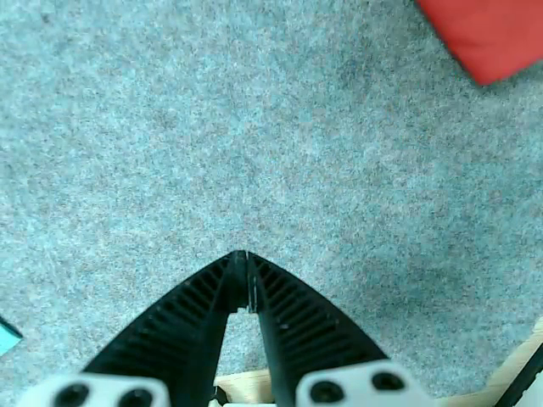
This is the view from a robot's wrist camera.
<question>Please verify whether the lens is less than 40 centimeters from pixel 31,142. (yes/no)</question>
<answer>yes</answer>
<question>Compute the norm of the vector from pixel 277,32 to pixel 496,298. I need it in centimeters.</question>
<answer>20.4 centimeters</answer>
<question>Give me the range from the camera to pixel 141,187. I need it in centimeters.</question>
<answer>21.7 centimeters</answer>
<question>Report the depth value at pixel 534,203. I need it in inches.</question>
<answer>8.6 inches</answer>
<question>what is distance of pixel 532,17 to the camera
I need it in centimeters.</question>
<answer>18.1 centimeters</answer>
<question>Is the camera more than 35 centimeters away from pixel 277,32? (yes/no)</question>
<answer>no</answer>
